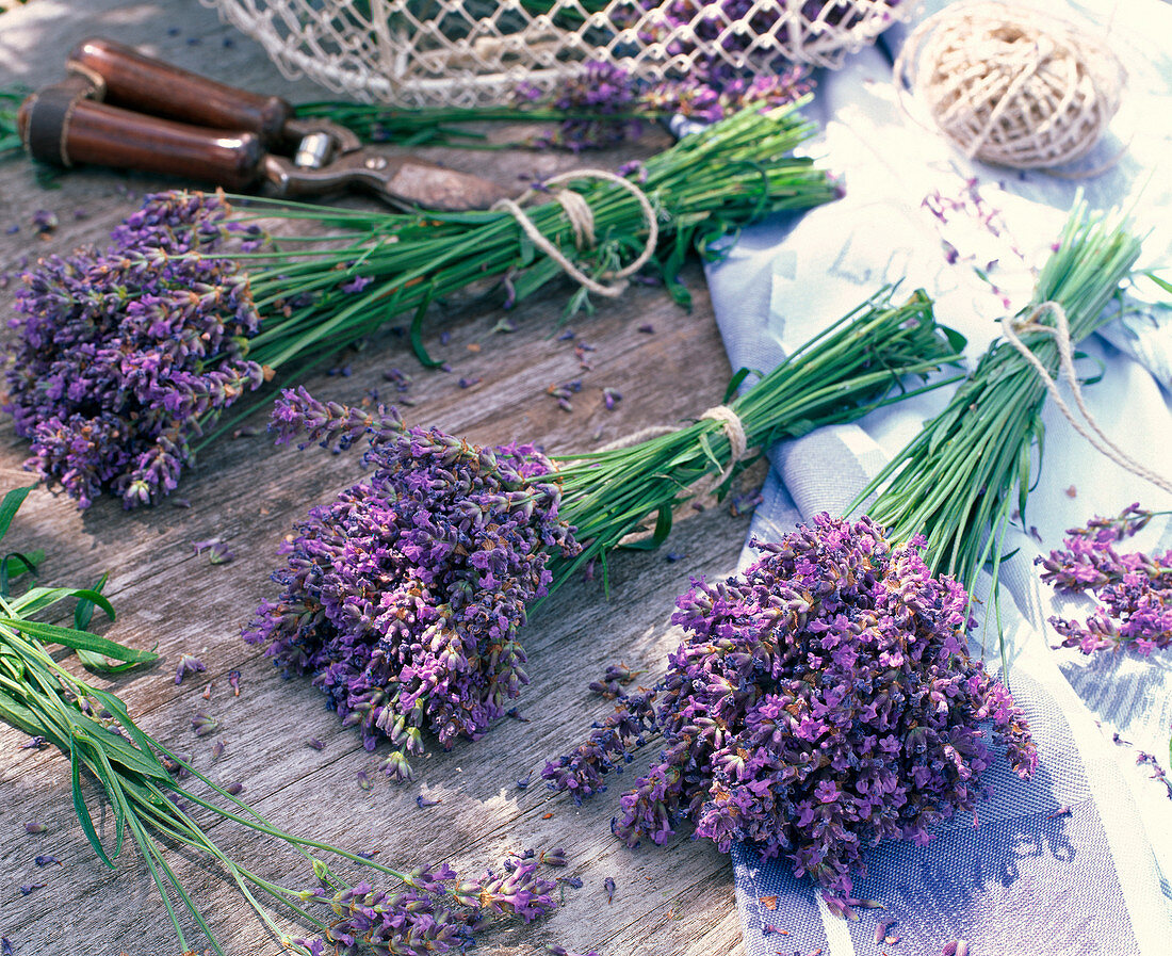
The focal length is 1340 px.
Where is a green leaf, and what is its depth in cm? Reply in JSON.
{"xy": [82, 805], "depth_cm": 40.6}
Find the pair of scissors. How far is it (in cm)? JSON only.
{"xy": [217, 136], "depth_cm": 60.0}
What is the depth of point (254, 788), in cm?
43.8
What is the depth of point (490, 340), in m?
0.575
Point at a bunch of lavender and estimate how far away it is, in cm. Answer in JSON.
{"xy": [502, 522], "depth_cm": 43.4}
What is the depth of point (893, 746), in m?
0.399
